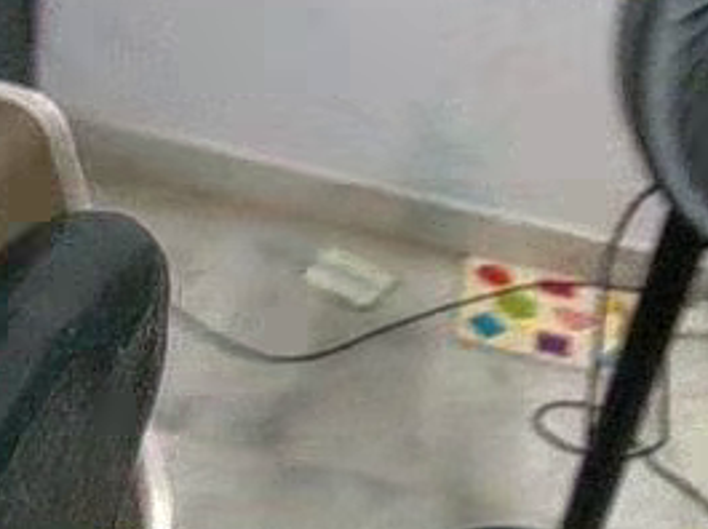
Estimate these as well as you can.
Depth comparison between point x=637, y=367 and point x=239, y=407: which is farther? Answer in a sentence.
It's point x=239, y=407.
What is the depth value of point x=105, y=404 in metres? Answer in a sentence.
It's 0.087 m away.
Between point x=426, y=516 and point x=522, y=292, which is at greater depth? Answer in a sentence.
Point x=522, y=292, it's more distant.
Give the 3D distance separating point x=426, y=516 and point x=105, y=404. Use metres. Tell me briefly.
Somewhere around 1.073 m.
